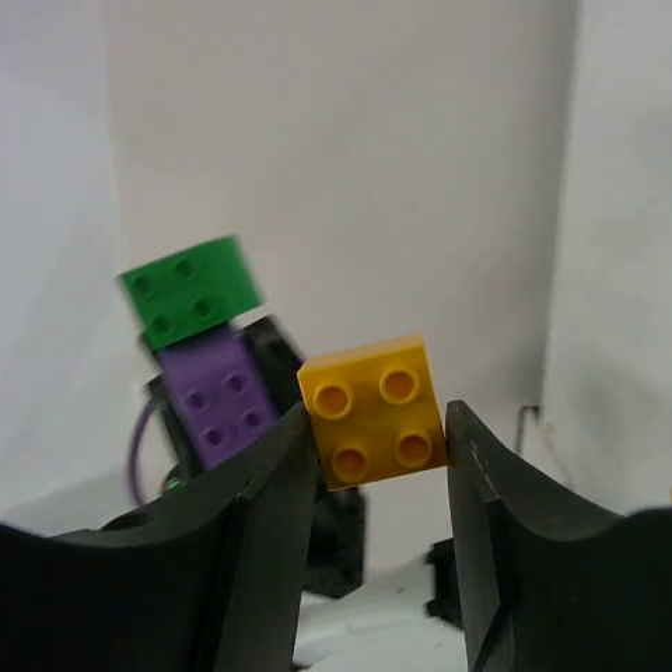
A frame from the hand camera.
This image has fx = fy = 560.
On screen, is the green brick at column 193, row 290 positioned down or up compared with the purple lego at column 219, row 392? Up
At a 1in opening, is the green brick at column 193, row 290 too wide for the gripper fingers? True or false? True
